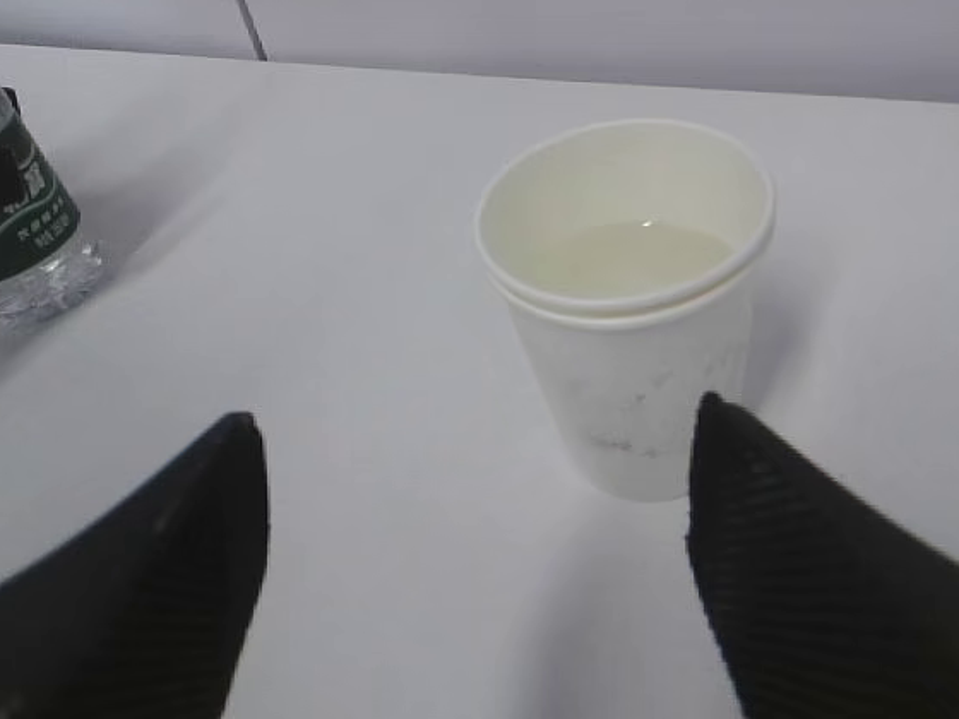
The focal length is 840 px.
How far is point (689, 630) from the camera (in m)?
0.215
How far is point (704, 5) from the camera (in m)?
0.397
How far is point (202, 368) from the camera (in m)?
0.330
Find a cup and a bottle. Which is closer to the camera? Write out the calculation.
Cup: at (627, 310), depth ≈ 18.4 cm
Bottle: at (2, 213), depth ≈ 34.0 cm
Depths: 18.4 < 34.0
Closer to the camera: cup
